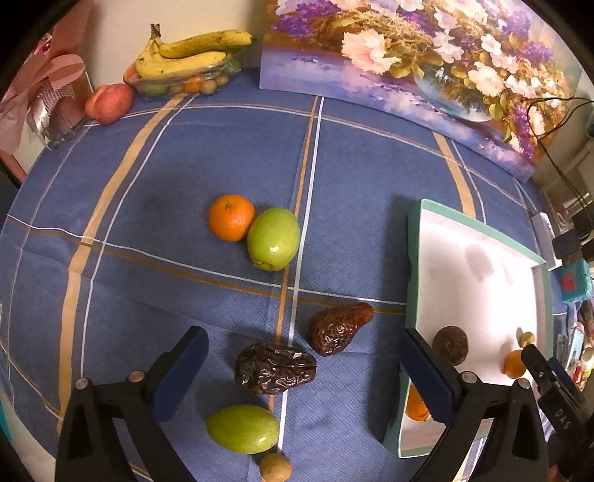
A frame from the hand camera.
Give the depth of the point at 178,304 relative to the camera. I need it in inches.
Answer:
roughly 6.3in
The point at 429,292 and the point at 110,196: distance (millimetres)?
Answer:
roughly 350mm
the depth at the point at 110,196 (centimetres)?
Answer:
roughly 18.4cm
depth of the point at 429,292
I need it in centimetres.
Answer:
roughly 18.7cm
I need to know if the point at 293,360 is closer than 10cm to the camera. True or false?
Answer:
false
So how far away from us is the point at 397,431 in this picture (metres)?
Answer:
roughly 0.122m
